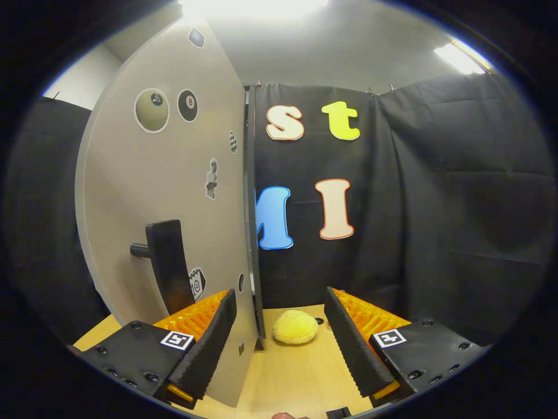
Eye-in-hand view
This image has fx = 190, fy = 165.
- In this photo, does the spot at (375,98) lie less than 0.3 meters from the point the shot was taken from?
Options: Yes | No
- No
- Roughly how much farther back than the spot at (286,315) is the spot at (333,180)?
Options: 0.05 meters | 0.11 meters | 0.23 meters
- 0.23 meters
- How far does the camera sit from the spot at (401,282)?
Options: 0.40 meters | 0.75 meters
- 0.75 meters
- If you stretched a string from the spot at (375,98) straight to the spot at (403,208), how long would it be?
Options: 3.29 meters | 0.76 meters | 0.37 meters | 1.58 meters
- 0.76 meters
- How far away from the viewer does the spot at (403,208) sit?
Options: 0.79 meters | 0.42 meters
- 0.79 meters
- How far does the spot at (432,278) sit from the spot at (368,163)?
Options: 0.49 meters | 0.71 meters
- 0.71 meters
